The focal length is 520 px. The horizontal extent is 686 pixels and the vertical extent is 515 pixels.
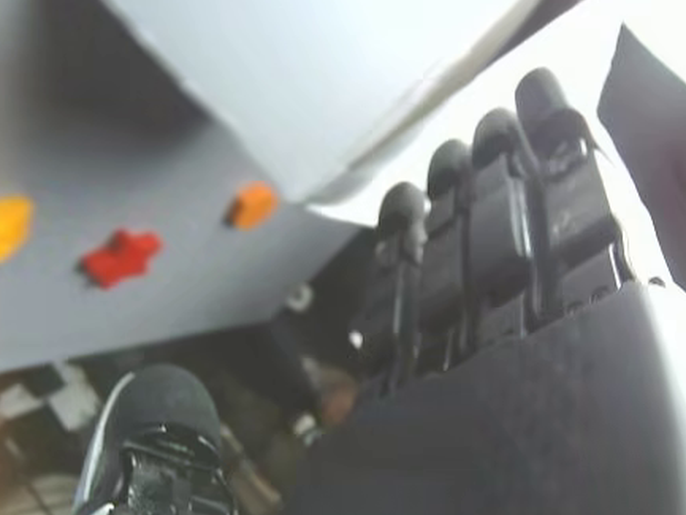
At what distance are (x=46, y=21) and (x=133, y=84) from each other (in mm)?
69

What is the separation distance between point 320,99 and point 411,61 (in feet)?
0.110

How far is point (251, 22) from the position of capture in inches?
7.72

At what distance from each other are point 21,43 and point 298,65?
0.162 meters

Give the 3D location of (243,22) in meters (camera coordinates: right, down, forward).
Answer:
(-0.035, -0.084, 0.197)

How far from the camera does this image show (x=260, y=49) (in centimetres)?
19.4

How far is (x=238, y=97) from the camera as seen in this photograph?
198mm

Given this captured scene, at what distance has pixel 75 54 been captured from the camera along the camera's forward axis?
0.963 feet

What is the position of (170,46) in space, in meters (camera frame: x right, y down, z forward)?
(-0.064, -0.079, 0.210)

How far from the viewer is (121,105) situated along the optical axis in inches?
13.45

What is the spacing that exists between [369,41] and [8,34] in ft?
0.607

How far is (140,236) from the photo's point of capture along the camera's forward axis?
0.460 meters

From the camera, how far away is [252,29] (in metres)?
0.196

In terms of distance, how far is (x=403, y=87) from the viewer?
0.571 ft

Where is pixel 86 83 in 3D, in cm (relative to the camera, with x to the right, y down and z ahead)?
(-14.1, -9.6, 31.3)

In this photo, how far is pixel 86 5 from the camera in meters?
0.277

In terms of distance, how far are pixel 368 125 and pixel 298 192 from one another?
1.34 inches
